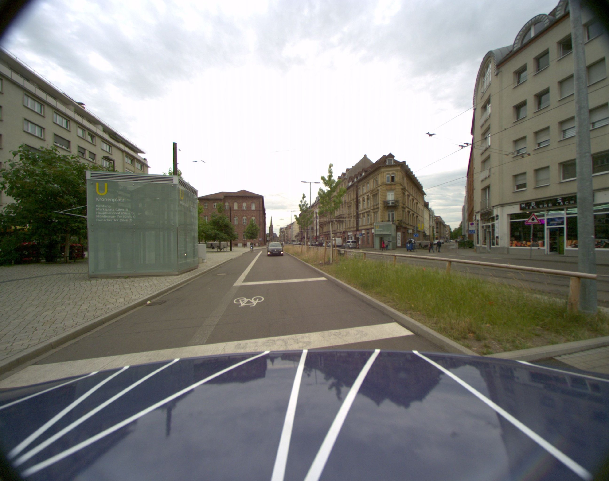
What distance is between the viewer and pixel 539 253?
16.7 meters

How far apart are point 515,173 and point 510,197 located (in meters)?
1.99

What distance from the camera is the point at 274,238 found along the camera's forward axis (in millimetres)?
77310

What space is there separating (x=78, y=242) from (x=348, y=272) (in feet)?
75.7

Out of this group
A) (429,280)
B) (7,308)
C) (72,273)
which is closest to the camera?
(429,280)

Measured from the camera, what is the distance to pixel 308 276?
994cm

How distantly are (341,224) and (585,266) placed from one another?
200 feet

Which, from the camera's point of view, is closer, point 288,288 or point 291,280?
point 288,288

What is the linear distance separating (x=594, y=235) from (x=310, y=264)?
11086mm

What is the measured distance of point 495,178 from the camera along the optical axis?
2002 cm

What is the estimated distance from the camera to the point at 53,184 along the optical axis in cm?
1372

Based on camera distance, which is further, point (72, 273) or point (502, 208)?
point (502, 208)

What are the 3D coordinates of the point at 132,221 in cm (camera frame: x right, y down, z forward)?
(-726, -90, 898)

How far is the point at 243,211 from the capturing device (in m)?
70.1

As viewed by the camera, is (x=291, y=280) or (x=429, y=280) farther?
(x=291, y=280)

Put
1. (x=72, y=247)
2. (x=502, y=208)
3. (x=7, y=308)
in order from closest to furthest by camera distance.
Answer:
1. (x=7, y=308)
2. (x=72, y=247)
3. (x=502, y=208)

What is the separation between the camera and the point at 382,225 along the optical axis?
114ft

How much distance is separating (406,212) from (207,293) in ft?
142

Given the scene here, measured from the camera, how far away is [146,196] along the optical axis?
905 cm

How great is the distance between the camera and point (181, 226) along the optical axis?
9808 millimetres

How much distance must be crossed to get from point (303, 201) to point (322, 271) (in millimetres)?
12350

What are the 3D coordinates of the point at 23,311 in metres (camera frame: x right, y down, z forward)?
(-6.95, 1.70, 5.28)

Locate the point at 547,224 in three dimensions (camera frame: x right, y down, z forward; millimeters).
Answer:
(18477, -1377, 16324)
